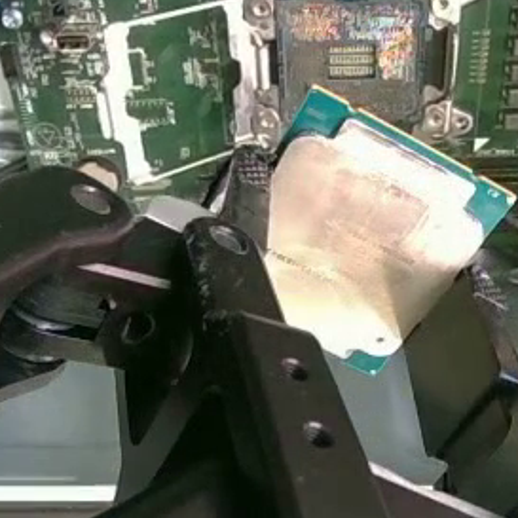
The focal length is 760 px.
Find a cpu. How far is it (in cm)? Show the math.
Location: (374, 236)
Endpoints: (270, 185), (445, 287)
Apparent span = √((445 - 270)² + (287 - 185)²) = 203 px
Physical span ≈ 3.9 cm
Distance = focal length × physical span / apparent span = 760 × 3.9 / 203 = 14.6 cm
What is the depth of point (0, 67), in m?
0.32
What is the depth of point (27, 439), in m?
0.26
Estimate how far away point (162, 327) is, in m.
0.11
